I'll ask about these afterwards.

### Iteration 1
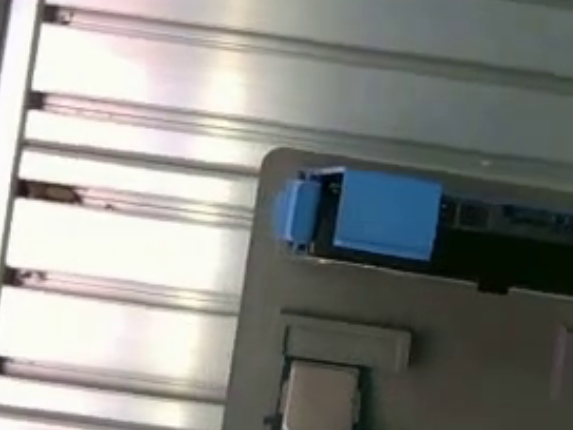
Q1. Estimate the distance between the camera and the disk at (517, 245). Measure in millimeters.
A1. 221


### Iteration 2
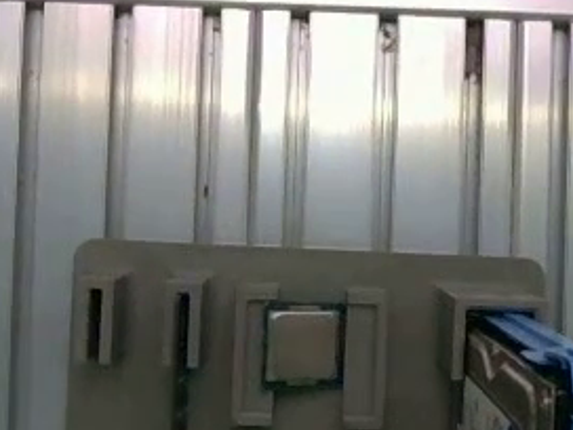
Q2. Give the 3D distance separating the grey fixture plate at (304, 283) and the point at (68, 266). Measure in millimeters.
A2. 106

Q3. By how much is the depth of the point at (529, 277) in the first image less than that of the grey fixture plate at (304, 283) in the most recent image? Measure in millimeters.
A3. 147


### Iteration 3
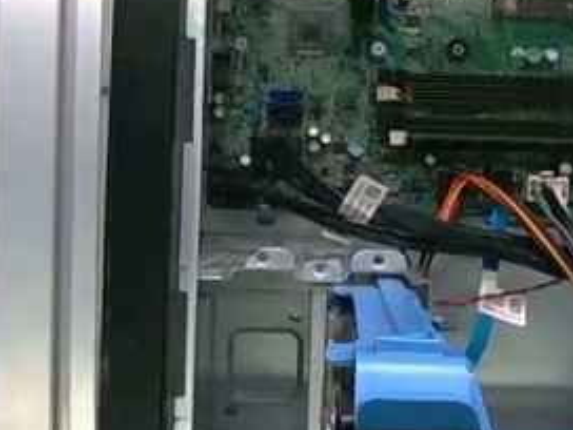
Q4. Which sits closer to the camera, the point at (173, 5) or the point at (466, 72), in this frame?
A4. point at (173, 5)

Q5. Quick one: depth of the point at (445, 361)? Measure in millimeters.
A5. 126

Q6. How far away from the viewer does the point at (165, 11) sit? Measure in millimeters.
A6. 248


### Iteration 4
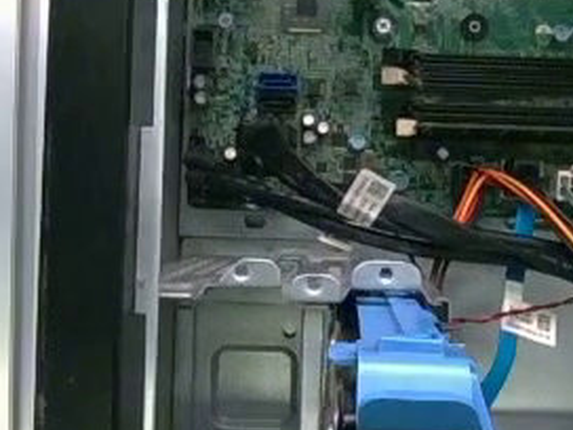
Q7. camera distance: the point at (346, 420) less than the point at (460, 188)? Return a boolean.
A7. true


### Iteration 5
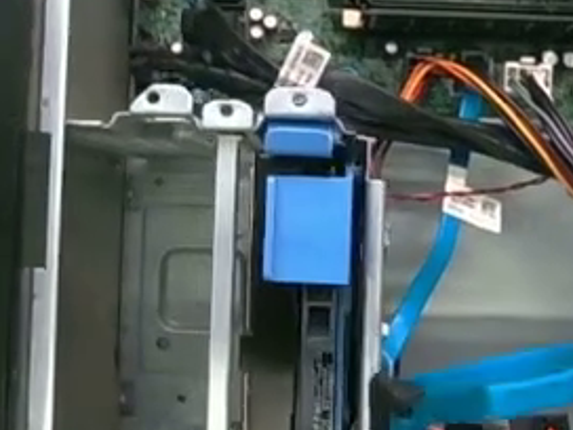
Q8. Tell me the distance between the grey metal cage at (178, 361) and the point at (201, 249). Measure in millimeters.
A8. 49

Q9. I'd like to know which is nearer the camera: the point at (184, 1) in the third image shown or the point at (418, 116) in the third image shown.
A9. point at (184, 1) in the third image shown


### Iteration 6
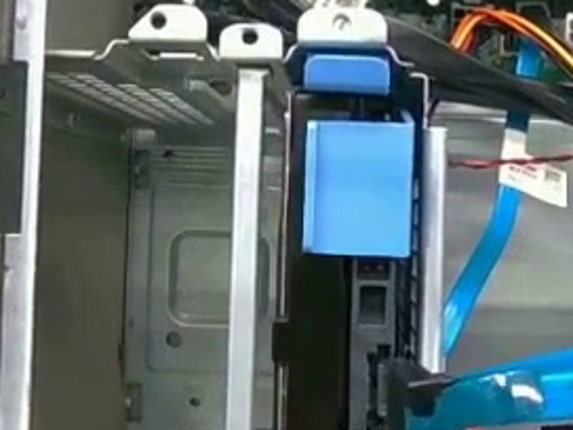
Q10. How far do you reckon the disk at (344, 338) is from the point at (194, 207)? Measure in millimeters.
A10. 163

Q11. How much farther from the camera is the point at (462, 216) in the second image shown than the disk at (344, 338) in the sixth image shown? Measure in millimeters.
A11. 209

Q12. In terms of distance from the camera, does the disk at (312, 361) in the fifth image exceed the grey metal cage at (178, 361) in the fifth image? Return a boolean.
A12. false

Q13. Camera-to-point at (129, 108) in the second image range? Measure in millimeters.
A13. 380

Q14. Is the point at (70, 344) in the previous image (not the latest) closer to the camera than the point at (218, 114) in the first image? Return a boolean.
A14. true

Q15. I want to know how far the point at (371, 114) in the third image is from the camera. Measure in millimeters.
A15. 400

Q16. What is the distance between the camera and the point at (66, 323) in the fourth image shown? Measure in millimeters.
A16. 198

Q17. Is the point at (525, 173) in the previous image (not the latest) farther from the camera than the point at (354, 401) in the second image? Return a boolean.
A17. false

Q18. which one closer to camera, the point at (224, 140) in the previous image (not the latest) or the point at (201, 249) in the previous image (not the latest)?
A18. point at (224, 140) in the previous image (not the latest)

